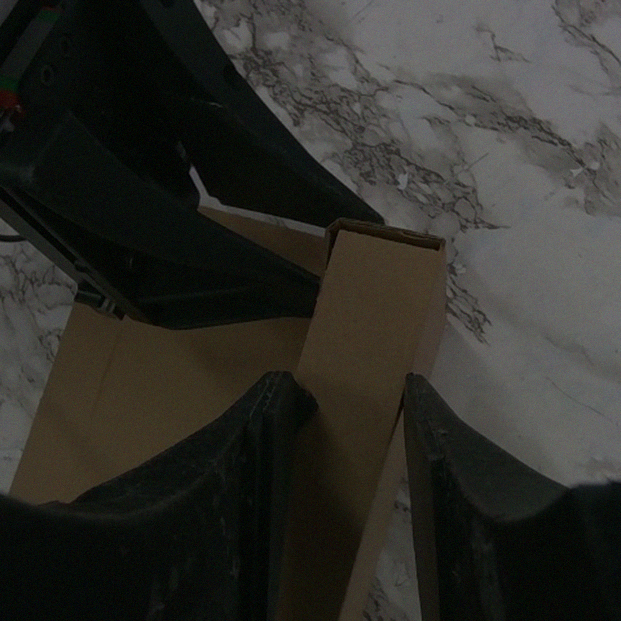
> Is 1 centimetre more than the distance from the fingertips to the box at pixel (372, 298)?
no
